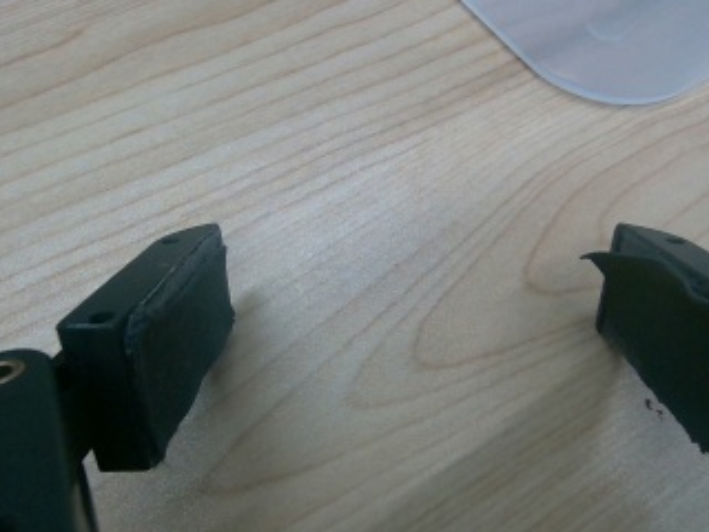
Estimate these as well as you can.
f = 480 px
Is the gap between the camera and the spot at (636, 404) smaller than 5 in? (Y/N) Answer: Y.
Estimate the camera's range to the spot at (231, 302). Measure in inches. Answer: About 4.2 in.
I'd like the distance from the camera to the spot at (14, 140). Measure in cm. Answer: About 12.8 cm.
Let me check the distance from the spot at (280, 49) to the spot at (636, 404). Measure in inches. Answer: About 5.0 in.
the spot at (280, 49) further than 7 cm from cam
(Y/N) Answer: Y.
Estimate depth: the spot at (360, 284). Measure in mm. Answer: About 107 mm.
